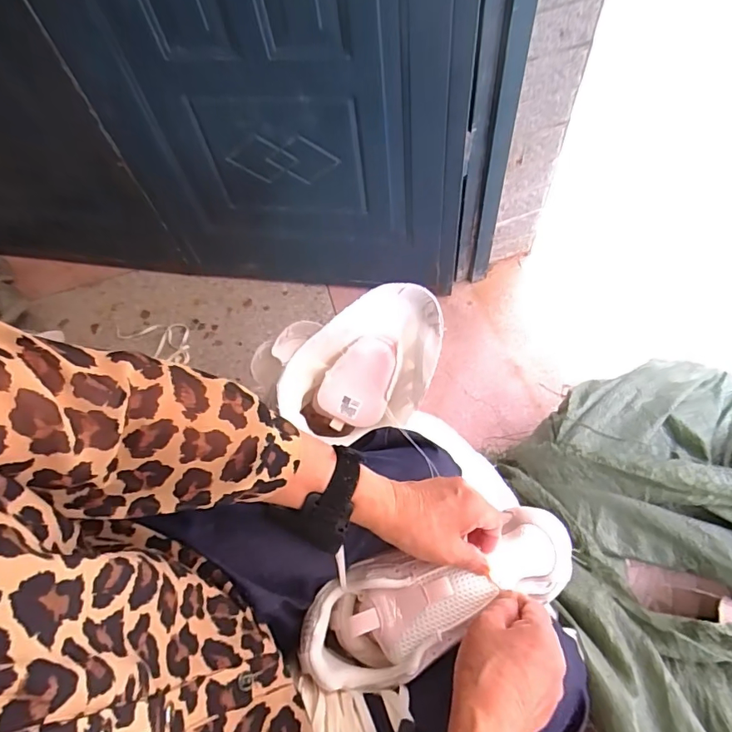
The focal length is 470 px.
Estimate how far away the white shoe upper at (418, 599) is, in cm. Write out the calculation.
Edges: (298, 654), (572, 556)
Physical size ≈ 26.4 cm
Apparent size = √((572 - 298)² + (654 - 556)²) = 291 px
Distance from the camera = focal length · physical size / apparent size = 470 · 26.4 / 291 = 42.6 cm
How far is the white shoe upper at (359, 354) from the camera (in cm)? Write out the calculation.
Edges: (436, 298), (304, 431)
Physical size ≈ 23.6 cm
Apparent size = √((436 - 304)² + (431 - 298)²) = 187 px
Distance from the camera = focal length · physical size / apparent size = 470 · 23.6 / 187 = 59.3 cm
